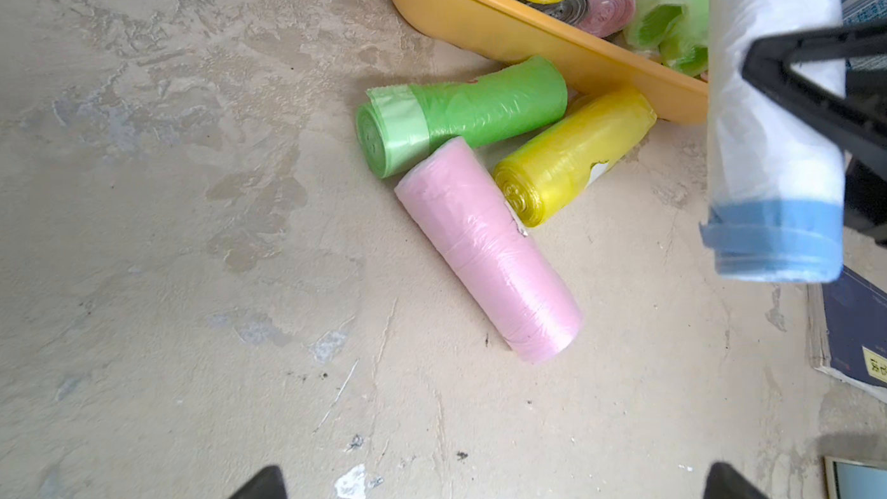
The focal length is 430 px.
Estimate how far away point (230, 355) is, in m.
0.211
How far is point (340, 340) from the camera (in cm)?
23.6
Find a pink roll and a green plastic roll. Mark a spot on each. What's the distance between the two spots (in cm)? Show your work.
Pink roll: pixel (448, 193), depth: about 24.2 cm
Green plastic roll: pixel (410, 119), depth: about 24.6 cm
Difference across the image: about 4.6 cm
Depth difference = 24.6 - 24.2 = 0.4 cm
Distance = sqrt(difference across the image^2 + depth difference^2) = sqrt(4.6^2 + 0.4^2) = 4.6 cm
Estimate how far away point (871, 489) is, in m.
0.372
